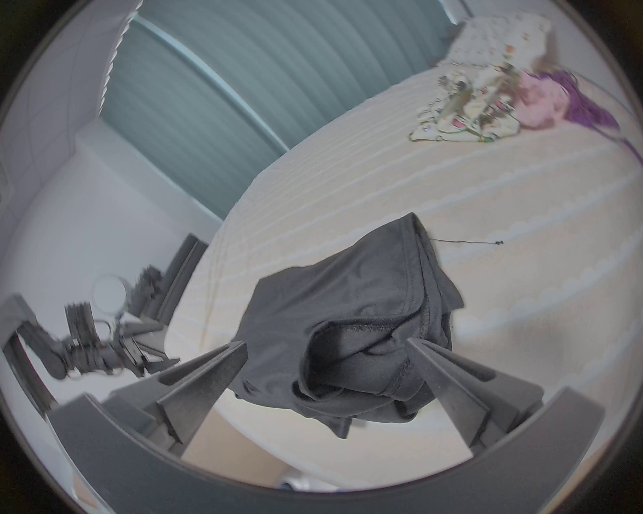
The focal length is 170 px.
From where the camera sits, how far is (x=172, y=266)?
5.675 ft

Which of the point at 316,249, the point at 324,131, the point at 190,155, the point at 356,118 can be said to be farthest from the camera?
the point at 190,155

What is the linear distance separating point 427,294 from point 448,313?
1.09 inches

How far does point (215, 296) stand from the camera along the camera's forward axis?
18.97 inches

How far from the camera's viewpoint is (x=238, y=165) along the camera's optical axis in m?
1.67

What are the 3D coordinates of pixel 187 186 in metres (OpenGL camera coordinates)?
(-1.824, 0.967, -1.898)

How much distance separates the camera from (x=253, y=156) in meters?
1.57

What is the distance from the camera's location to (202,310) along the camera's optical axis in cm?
49.1

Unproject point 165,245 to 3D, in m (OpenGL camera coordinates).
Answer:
(-2.200, 0.177, -1.938)

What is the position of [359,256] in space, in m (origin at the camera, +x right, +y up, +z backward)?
(0.045, 0.001, -0.203)

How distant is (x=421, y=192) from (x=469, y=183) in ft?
0.23

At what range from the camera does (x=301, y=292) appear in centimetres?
23.0

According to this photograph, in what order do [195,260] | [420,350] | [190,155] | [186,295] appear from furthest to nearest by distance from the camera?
1. [195,260]
2. [190,155]
3. [186,295]
4. [420,350]

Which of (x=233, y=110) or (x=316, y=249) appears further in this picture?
(x=233, y=110)

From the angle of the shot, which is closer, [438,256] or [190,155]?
[438,256]

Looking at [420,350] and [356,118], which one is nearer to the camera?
[420,350]

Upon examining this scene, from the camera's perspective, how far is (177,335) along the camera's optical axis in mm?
544

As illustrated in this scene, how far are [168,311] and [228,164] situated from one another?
1.81m

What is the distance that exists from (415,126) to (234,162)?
1.90 metres

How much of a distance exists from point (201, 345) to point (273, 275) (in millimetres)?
310

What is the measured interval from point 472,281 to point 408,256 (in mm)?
68

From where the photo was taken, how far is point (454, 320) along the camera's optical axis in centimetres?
12.7

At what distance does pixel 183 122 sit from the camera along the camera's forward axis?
1.21m
